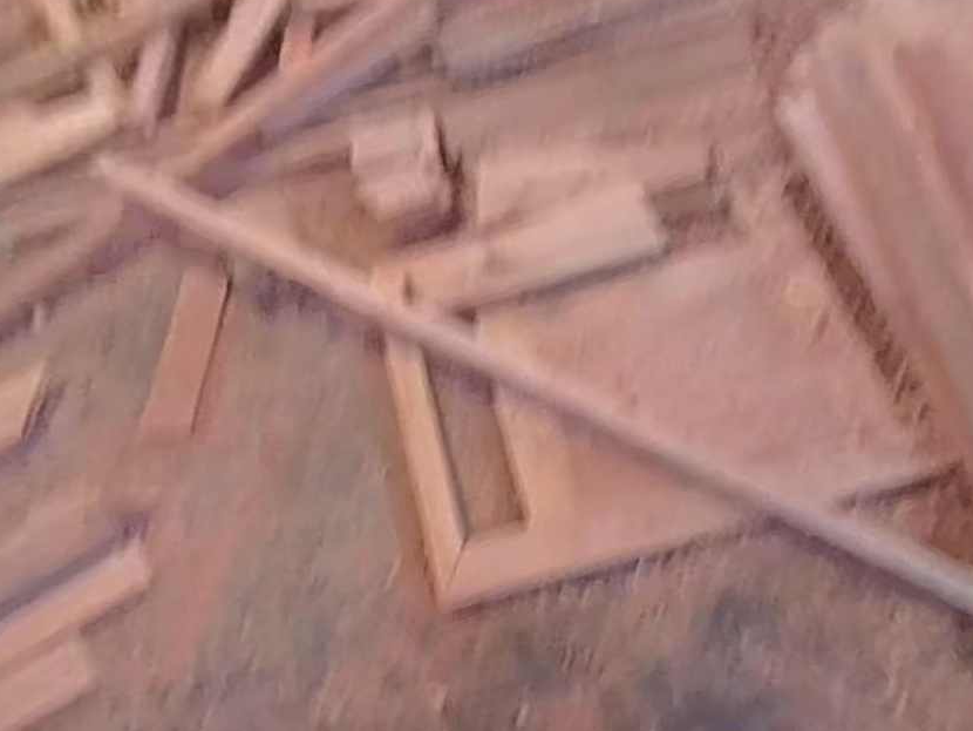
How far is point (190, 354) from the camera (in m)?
1.834
